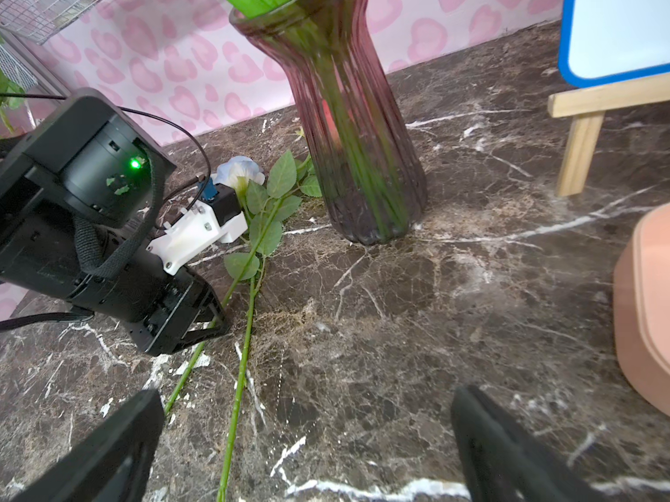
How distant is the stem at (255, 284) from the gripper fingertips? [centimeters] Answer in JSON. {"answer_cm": 26.6}
